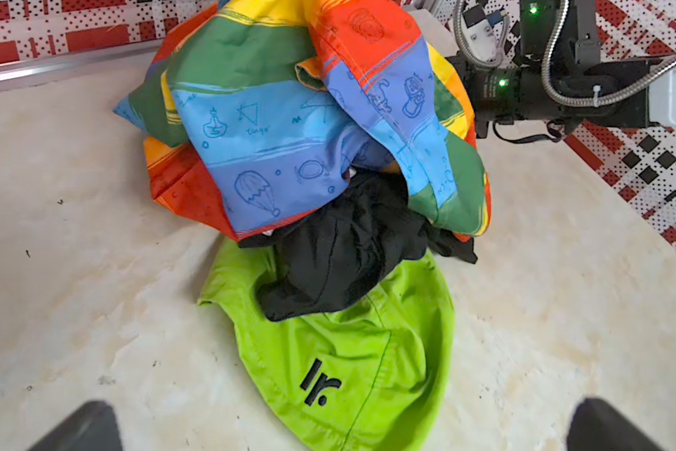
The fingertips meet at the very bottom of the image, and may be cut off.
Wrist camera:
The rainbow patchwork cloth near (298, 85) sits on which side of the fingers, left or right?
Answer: Left, I think.
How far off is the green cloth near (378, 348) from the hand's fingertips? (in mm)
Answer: roughly 314 millimetres
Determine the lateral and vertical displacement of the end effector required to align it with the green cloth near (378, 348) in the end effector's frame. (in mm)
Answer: Go 35 millimetres right and 219 millimetres down.
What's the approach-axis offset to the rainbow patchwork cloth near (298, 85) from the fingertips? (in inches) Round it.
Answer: The rainbow patchwork cloth near (298, 85): 10 inches.
